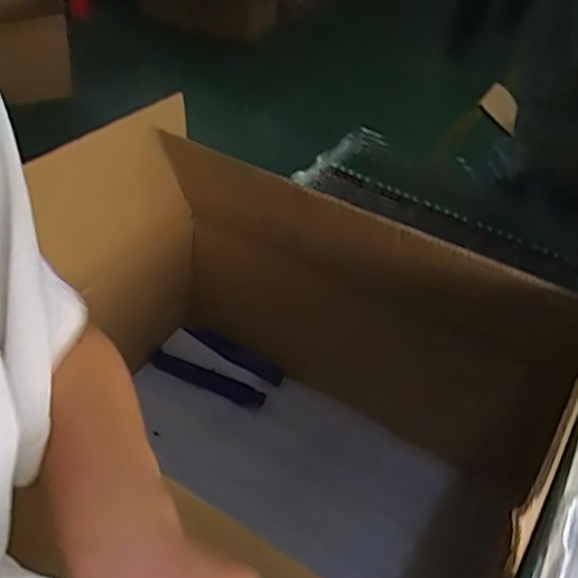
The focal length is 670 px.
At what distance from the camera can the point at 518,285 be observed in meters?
0.640

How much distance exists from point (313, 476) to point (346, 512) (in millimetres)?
63

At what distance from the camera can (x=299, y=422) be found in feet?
3.032

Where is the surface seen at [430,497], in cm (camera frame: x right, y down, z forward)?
(17.3, 25.6, 83.5)

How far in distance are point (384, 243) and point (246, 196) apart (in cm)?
20.5

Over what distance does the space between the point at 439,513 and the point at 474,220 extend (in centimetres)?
61.8

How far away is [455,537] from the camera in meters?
0.799

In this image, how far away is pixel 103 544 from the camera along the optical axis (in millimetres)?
310

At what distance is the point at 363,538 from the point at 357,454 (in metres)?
0.107

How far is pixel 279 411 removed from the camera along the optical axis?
93.5cm

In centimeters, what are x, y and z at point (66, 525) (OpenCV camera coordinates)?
(-11.2, 11.9, 33.9)

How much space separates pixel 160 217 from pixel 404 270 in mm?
336

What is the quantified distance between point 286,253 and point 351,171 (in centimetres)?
55.6

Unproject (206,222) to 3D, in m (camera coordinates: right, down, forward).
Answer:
(-0.114, -0.092, 0.925)

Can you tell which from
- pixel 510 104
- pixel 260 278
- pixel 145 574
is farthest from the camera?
pixel 510 104

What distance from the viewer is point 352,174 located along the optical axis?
137.3cm

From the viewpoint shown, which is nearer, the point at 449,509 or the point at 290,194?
the point at 290,194

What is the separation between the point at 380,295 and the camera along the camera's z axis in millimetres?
828

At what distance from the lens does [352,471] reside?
88.1 cm

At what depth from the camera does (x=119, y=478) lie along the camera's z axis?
1.100ft

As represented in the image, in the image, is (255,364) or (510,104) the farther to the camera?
(510,104)

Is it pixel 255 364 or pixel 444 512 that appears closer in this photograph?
pixel 444 512

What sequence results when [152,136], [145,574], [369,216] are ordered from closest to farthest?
1. [145,574]
2. [369,216]
3. [152,136]
